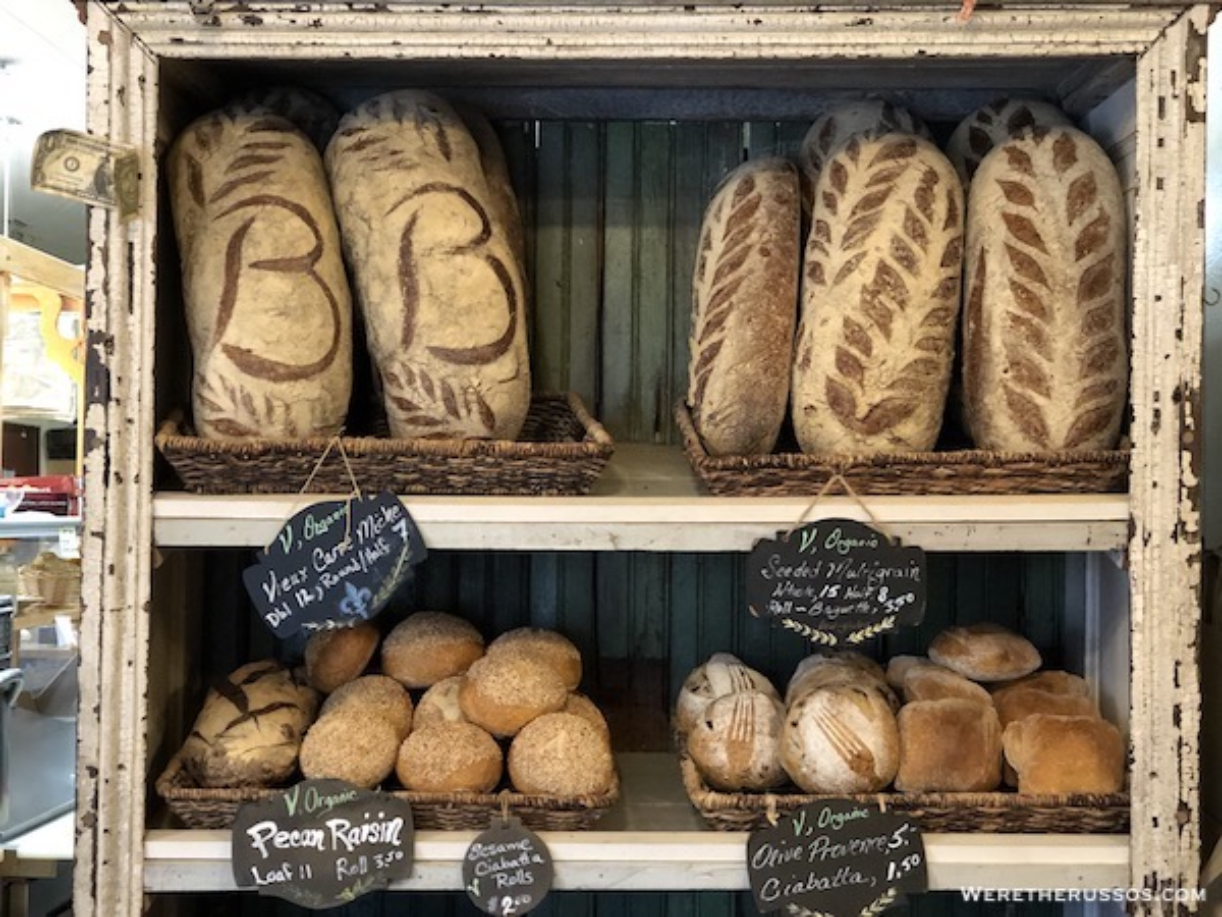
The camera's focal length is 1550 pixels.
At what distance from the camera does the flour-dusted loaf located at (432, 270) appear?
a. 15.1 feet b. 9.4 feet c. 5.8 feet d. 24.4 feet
c

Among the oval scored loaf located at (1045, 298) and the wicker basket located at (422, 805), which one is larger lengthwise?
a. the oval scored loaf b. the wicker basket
b

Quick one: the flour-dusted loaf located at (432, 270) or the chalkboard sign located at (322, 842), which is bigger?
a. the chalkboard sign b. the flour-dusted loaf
b

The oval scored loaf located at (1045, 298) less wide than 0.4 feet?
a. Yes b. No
b

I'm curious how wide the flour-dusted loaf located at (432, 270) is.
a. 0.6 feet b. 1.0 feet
a

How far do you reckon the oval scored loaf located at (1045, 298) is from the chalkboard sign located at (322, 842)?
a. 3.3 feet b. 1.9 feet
a

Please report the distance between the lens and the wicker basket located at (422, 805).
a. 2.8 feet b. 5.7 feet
b

